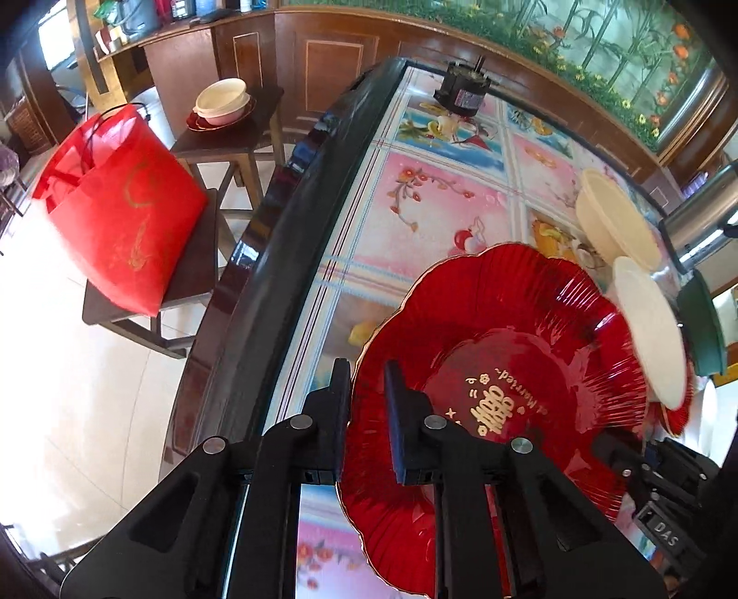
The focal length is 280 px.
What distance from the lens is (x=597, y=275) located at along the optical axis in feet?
0.719

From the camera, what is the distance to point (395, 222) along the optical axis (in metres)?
0.201

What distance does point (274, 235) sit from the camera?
18.2 centimetres

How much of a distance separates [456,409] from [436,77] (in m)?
0.426

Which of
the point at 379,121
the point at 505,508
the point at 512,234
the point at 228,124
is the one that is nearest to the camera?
the point at 505,508

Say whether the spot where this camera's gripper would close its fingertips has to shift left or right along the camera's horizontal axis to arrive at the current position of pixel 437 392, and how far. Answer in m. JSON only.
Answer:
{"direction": "right", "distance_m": 0.038}

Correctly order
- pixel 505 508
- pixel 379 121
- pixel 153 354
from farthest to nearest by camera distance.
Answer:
pixel 153 354
pixel 379 121
pixel 505 508

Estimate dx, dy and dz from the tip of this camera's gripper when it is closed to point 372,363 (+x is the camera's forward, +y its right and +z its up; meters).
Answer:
(-0.006, 0.003, 0.007)

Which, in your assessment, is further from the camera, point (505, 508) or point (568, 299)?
point (568, 299)

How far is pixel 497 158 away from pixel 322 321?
25.3cm

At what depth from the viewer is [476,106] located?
0.269m

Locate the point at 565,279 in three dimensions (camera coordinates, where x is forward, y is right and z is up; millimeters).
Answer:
(137, 117, 13)

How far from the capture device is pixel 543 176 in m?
0.261

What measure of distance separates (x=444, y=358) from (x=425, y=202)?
0.128 m

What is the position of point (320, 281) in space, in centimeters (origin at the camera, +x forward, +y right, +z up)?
(17.6, -2.8, 1.3)

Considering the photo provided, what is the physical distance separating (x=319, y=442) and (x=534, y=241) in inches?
9.34

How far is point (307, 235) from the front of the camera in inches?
7.32

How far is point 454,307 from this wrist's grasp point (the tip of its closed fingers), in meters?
0.058

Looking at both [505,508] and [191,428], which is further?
[191,428]

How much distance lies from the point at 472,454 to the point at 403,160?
0.769ft

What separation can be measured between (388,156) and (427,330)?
167mm

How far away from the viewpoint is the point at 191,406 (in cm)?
13.7

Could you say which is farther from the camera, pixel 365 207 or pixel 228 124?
pixel 228 124

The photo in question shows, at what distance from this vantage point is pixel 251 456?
0.068 metres

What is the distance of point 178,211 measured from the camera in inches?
14.10

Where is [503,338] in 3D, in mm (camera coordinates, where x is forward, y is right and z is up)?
(154, 82, -22)

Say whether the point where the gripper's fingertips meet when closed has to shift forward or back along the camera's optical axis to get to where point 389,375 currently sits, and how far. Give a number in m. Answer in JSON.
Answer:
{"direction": "back", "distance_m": 0.025}
